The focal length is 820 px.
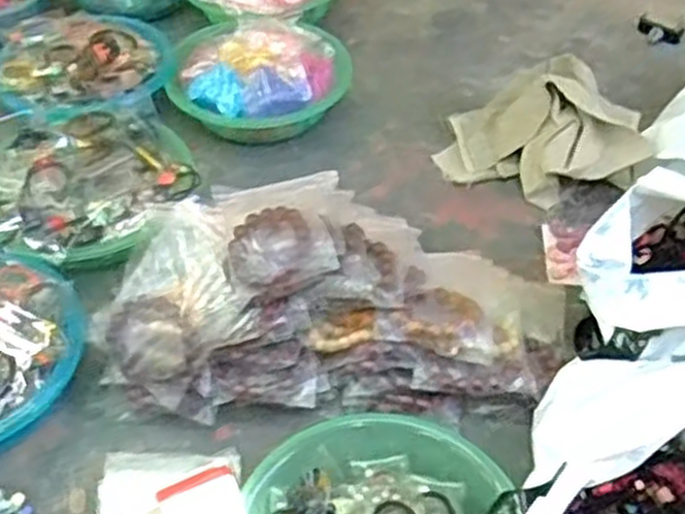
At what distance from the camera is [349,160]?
1.044 metres

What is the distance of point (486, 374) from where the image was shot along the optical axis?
765mm

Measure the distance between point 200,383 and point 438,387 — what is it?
0.729 ft

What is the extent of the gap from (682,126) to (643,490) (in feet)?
1.586

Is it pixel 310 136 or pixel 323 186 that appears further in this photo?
pixel 310 136

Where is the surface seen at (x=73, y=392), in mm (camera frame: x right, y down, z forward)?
(-266, 135, 823)

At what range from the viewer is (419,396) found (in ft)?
2.549

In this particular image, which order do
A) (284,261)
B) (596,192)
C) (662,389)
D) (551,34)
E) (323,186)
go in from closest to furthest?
(662,389)
(284,261)
(323,186)
(596,192)
(551,34)

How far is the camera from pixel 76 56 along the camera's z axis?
3.401 ft

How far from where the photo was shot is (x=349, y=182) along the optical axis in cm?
102.5

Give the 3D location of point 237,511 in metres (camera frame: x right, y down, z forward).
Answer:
(-0.091, 0.222, 0.718)

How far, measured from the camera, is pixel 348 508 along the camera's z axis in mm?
697

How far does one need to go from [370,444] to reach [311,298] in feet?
0.476

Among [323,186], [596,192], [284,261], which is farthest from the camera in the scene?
[596,192]

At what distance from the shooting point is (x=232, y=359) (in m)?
0.766

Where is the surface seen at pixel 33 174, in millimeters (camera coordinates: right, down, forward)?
(-333, -88, 893)

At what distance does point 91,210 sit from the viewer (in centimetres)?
87.8

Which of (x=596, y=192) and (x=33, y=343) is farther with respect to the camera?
(x=596, y=192)

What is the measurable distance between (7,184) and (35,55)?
10.08 inches

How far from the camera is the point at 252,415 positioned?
2.561ft

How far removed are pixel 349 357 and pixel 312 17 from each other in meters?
0.640

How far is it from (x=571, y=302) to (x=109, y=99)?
1.987ft

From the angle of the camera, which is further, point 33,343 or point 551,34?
point 551,34
